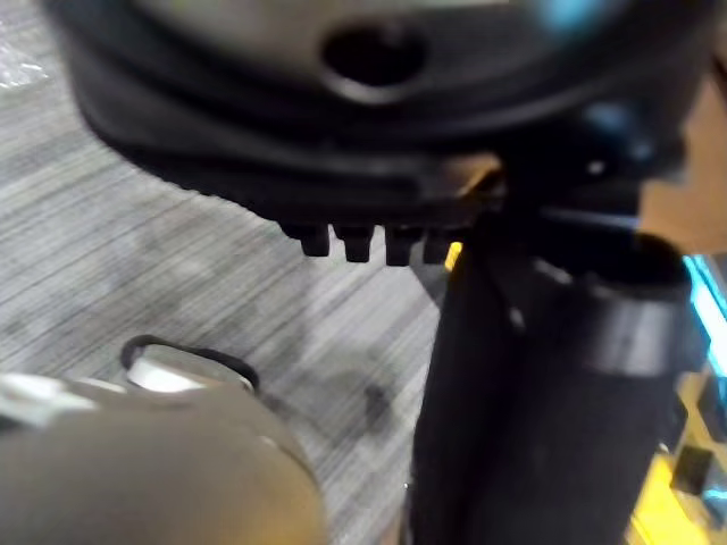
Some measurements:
**distance from camera to pixel (x=261, y=305)?
[a] 626 mm
[b] 2318 mm
[c] 4461 mm
[d] 1205 mm**
a

**Where along the depth axis is pixel (x=395, y=105), counting from the camera?
[a] 73 mm
[b] 47 mm**
b

**Is distance camera to pixel (x=688, y=317) smaller than 76 mm?
[a] No
[b] Yes**
b

**distance from camera to pixel (x=181, y=334)?
[a] 569 mm
[b] 3987 mm
[c] 1088 mm
[d] 2083 mm**
a

